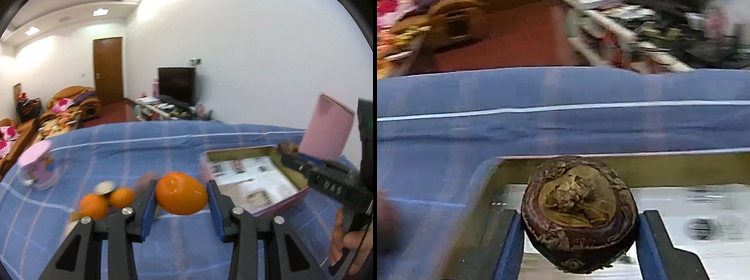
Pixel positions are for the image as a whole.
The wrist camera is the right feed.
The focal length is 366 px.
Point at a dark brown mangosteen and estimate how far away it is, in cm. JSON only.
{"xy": [579, 213], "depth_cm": 10.8}
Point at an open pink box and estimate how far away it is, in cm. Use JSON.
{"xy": [715, 235], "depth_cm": 22.3}
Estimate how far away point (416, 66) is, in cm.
188.9
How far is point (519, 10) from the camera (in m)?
4.208
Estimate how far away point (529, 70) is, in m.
0.338
